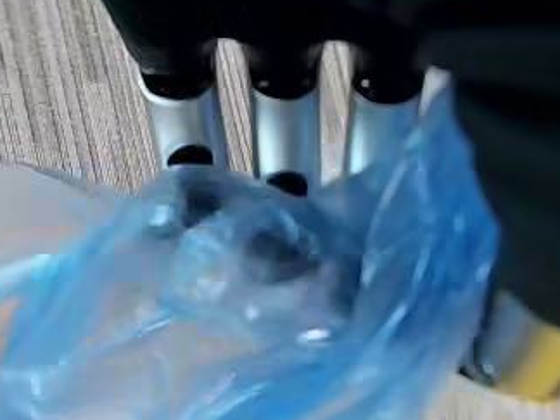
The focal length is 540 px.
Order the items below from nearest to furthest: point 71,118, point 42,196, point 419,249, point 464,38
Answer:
1. point 464,38
2. point 419,249
3. point 42,196
4. point 71,118

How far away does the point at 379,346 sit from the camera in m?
0.102

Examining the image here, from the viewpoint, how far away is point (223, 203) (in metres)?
0.120

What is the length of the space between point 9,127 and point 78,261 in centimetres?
58.6

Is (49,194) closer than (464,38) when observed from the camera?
No

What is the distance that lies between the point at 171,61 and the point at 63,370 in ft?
0.223

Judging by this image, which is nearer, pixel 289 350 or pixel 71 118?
pixel 289 350

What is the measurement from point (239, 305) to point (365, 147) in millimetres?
53

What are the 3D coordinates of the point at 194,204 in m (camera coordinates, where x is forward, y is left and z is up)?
(0.121, 0.018, 0.001)

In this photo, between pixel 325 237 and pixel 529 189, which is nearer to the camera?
pixel 529 189

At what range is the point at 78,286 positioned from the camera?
0.396 feet

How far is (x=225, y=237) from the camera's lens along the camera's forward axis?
0.380 ft

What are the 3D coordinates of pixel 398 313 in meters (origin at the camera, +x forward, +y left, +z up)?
(0.102, -0.023, -0.020)

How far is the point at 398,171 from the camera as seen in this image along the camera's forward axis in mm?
114

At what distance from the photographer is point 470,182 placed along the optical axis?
10.0cm

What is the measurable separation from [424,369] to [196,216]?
0.057 metres

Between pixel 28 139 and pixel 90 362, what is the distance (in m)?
0.594

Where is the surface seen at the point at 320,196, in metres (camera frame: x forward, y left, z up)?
(0.123, -0.009, 0.003)

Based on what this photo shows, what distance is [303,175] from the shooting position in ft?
0.517

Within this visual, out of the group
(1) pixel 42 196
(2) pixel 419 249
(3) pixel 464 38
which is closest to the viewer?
(3) pixel 464 38

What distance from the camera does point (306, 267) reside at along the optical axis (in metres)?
0.110

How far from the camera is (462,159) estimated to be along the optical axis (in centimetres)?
10.3

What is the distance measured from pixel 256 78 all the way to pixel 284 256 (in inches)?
1.78
